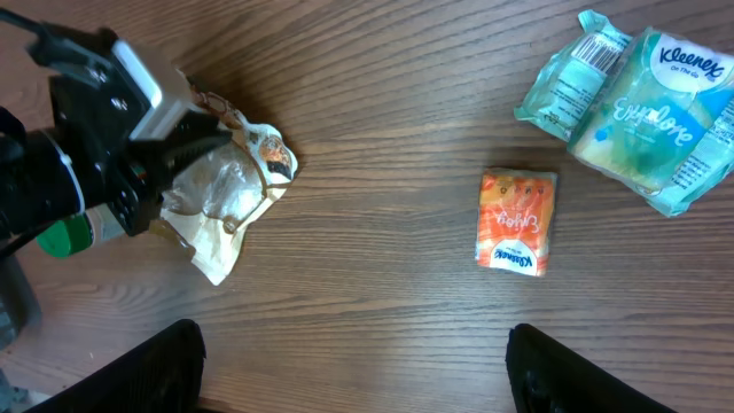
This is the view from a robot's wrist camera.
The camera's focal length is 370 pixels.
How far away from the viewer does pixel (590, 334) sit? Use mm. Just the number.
302
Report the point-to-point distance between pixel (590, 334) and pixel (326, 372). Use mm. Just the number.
278
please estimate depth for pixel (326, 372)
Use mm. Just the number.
432
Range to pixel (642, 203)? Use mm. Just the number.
259
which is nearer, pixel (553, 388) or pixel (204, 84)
pixel (553, 388)
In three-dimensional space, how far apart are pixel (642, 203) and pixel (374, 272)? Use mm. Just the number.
223
